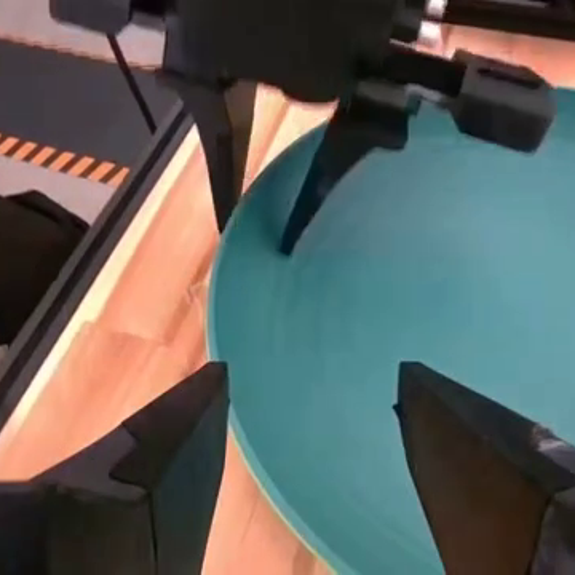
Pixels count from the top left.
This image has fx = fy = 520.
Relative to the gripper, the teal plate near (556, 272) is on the right.
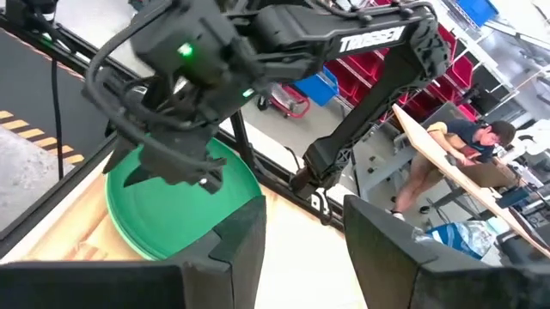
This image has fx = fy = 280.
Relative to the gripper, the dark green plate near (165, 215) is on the left.
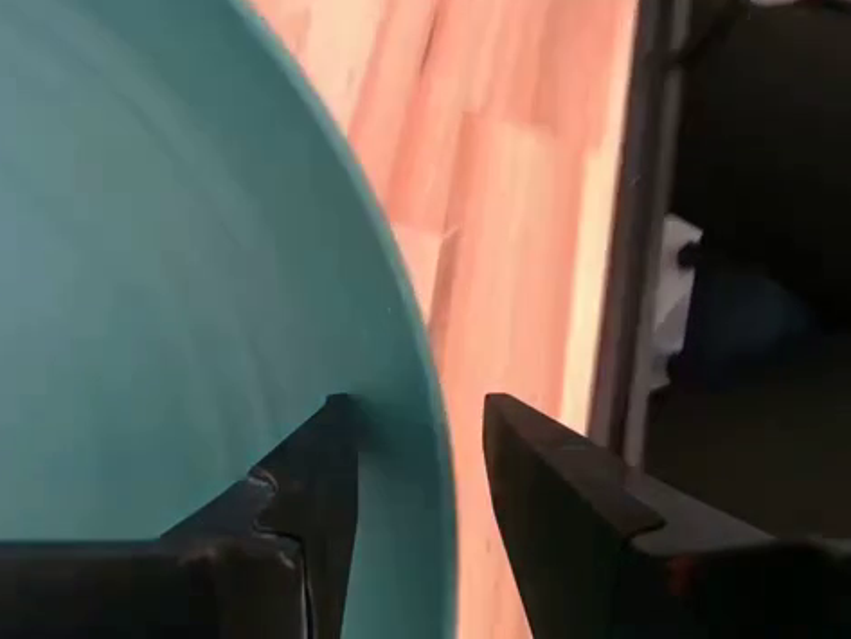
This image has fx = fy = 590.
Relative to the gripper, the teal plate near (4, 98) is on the left.
